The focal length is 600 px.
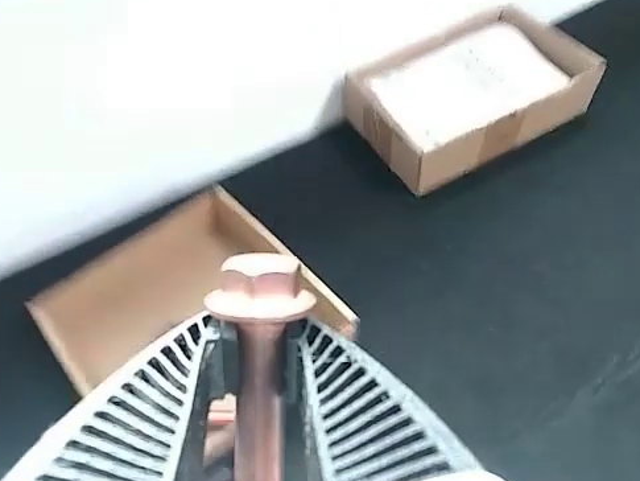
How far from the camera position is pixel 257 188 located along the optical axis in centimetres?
51.5

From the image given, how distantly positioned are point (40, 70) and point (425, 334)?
0.32 m

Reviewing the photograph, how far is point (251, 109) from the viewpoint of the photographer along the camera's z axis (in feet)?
1.70

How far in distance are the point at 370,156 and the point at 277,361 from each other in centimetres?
42.8

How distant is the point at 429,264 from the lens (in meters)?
0.46

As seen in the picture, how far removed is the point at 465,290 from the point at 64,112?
32.1 centimetres

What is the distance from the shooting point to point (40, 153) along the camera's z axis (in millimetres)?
447

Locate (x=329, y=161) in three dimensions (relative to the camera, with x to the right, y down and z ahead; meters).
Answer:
(0.008, -0.070, 0.531)

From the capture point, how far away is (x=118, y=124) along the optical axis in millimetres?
463

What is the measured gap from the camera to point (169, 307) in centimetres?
44.3

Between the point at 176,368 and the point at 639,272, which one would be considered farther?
the point at 639,272

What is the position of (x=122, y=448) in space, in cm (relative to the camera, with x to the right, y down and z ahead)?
(-3.0, 3.1, 9.0)

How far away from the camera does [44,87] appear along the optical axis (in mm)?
413

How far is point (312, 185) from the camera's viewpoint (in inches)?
20.20

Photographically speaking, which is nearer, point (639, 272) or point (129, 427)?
point (129, 427)

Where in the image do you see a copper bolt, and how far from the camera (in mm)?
[255,410], 128 mm

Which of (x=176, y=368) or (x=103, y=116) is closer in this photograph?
(x=176, y=368)

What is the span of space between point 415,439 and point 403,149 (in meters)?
0.43
